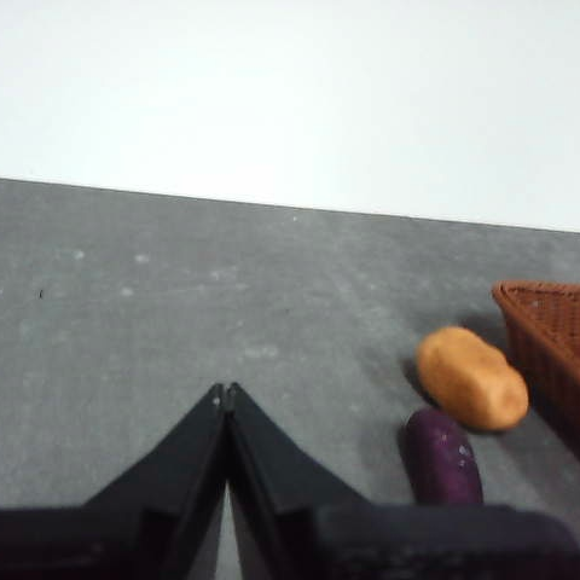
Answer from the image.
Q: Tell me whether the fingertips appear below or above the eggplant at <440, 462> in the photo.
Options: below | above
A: above
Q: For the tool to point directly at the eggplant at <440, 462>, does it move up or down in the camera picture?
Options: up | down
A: down
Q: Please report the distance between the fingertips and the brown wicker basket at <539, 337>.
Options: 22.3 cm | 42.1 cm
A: 42.1 cm
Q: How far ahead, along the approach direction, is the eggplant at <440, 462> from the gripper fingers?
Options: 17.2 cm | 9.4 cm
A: 17.2 cm
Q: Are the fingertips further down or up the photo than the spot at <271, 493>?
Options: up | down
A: up
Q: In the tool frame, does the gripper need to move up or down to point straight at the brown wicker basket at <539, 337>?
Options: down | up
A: down
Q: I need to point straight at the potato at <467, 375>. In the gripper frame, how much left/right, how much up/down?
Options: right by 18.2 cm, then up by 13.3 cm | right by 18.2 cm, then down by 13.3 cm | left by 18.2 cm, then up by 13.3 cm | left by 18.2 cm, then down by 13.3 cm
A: right by 18.2 cm, then down by 13.3 cm
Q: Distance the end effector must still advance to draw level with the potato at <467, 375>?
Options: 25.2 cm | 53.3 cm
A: 25.2 cm
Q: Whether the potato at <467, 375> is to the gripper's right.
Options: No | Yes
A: Yes
